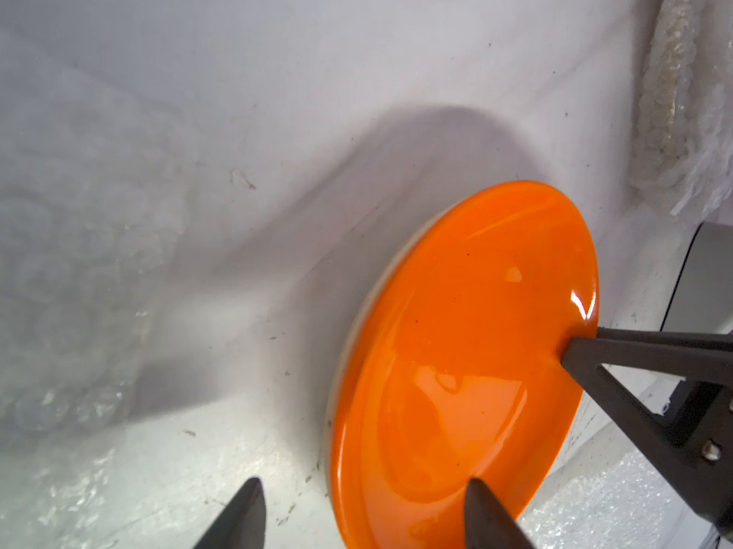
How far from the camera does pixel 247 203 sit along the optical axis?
0.329 ft

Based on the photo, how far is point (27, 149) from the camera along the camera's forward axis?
77 millimetres

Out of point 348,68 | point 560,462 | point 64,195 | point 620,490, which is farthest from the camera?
point 620,490

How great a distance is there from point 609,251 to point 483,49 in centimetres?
13.7

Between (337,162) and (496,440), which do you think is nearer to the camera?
(337,162)

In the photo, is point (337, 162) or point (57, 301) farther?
point (337, 162)

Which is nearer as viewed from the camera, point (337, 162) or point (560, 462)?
point (337, 162)

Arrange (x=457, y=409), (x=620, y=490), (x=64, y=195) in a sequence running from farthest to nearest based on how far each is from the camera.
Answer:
(x=620, y=490) > (x=457, y=409) > (x=64, y=195)

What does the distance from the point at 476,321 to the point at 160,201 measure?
0.371 ft

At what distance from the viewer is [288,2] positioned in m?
0.097

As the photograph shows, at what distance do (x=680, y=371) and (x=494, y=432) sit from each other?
3.17 inches

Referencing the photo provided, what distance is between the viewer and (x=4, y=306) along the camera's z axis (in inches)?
3.10

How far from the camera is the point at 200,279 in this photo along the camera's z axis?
0.098 m

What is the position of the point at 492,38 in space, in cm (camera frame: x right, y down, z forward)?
(4.4, -7.8, 13.2)

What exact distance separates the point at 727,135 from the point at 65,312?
276mm

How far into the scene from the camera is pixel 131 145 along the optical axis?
8.5 cm

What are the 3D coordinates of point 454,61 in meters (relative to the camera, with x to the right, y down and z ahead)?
(0.030, -0.067, 0.126)

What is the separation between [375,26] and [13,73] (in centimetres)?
8.6

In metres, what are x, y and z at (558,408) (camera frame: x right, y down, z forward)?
(0.094, 0.062, 0.176)

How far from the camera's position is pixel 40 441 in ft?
0.283

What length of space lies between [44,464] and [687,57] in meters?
0.277

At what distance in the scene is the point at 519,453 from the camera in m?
0.172

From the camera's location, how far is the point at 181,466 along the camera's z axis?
0.342 feet
